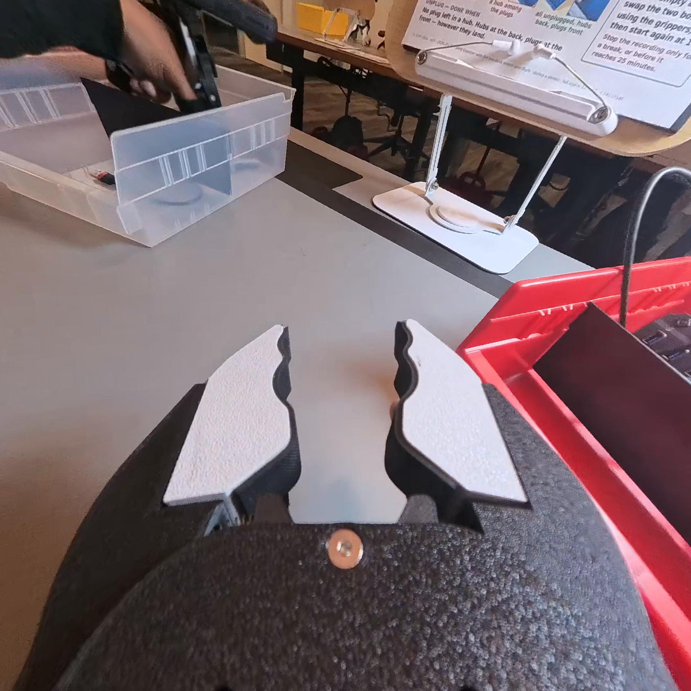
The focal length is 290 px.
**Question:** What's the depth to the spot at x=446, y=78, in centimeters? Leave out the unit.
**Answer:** 31.8

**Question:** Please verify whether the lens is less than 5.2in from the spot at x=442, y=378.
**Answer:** yep

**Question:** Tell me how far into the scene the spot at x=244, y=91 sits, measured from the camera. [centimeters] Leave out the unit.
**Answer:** 41.0

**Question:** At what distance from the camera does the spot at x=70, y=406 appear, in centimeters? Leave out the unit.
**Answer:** 18.6

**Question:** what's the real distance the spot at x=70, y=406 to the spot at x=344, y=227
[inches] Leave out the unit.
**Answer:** 12.9

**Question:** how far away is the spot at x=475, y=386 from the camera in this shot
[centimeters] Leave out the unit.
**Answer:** 9.0

